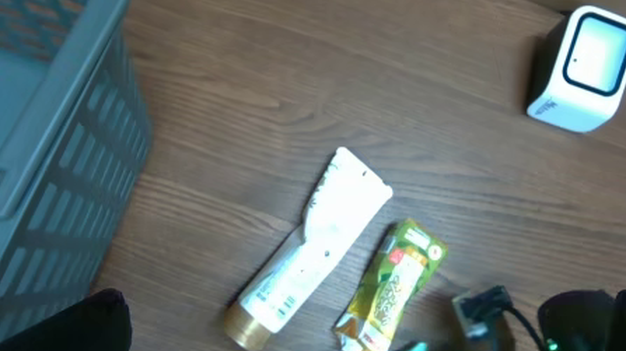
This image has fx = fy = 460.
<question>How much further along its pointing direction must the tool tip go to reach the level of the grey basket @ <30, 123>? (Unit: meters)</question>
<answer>0.111 meters in the pointing direction.</answer>
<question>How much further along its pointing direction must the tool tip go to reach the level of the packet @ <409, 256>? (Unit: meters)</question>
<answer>0.283 meters in the pointing direction.</answer>
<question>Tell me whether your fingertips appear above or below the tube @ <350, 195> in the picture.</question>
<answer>The fingertips appear below the tube @ <350, 195> in the picture.</answer>
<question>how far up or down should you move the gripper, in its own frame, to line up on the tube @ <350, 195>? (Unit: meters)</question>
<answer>Move the gripper 0.168 meters down.</answer>
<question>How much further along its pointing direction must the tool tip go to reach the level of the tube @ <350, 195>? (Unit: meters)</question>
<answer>0.329 meters in the pointing direction.</answer>
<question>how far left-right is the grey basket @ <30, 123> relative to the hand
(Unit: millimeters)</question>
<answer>For the grey basket @ <30, 123>: 143 millimeters left.</answer>
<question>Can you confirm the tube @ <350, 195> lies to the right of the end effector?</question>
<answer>no</answer>
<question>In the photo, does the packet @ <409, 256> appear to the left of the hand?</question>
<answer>no</answer>
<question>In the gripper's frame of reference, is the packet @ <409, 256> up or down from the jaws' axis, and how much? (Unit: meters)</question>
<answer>It's 0.210 meters down.</answer>
